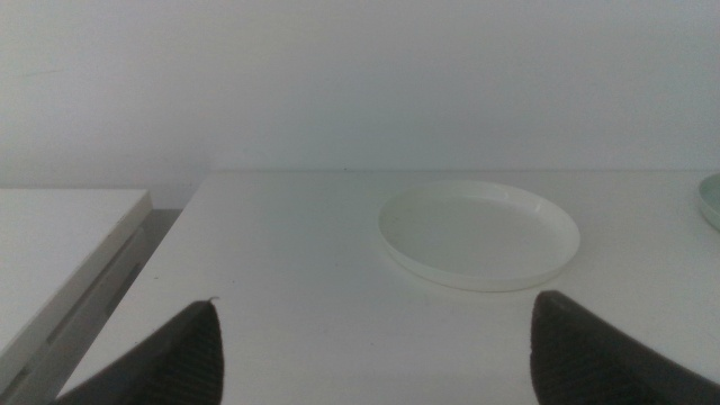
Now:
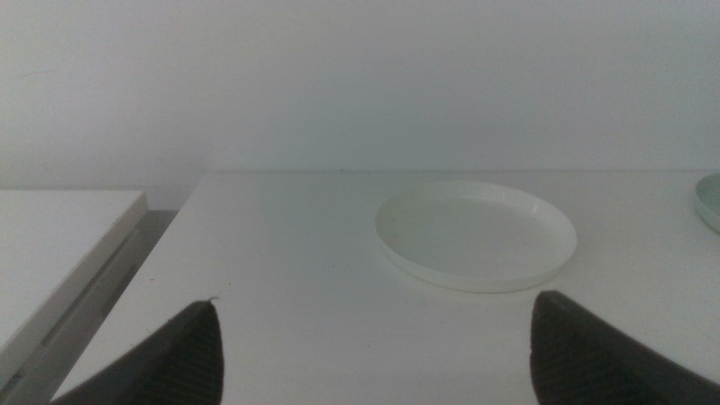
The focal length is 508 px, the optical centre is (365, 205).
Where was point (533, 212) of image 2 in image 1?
[536, 211]
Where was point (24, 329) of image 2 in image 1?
[29, 327]
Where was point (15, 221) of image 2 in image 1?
[20, 219]
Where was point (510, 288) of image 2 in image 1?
[512, 287]
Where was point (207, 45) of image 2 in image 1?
[211, 45]
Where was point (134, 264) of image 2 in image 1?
[138, 263]
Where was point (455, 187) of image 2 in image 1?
[457, 186]
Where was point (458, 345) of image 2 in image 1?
[460, 345]
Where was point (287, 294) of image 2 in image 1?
[290, 293]
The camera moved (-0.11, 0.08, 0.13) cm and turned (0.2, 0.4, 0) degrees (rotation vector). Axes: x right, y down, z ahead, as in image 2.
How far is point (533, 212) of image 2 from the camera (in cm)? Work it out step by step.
In image 1: (536, 211)
Lens distortion: small
Corrected for the turn = (536, 211) rotated by (-0.2, -0.4, 0) degrees = (532, 213)
Parallax in x = 532 - 533 = -1 px, too small to triangulate
Depth by eye: about 51.4 cm
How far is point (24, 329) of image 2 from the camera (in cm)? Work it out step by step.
In image 1: (29, 327)
Lens distortion: small
Corrected for the turn = (29, 327) rotated by (-0.2, -0.4, 0) degrees = (24, 329)
Parallax in x = 24 - 24 = 0 px, too small to triangulate
Depth by eye: about 37.0 cm
